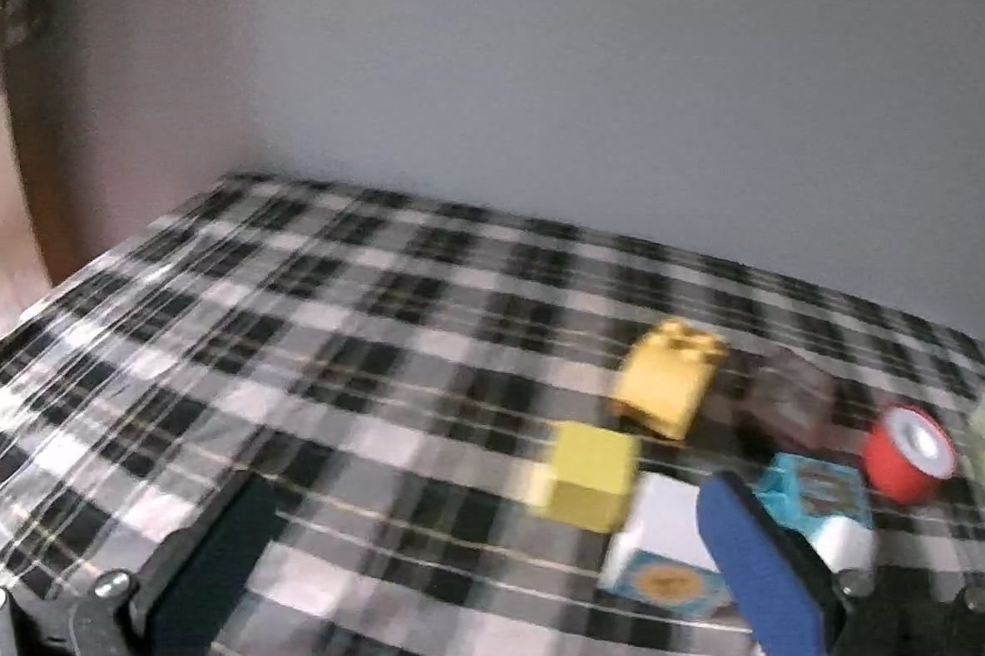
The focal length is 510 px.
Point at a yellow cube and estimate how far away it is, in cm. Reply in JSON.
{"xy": [586, 476], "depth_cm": 16.6}
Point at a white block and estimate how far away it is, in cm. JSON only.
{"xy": [665, 535], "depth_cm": 13.9}
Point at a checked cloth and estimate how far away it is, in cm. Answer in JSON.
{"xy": [249, 344], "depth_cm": 24.3}
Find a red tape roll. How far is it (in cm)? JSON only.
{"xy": [907, 452], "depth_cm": 18.1}
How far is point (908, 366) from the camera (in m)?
0.283
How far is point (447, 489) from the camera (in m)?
0.186
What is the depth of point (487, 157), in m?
0.388
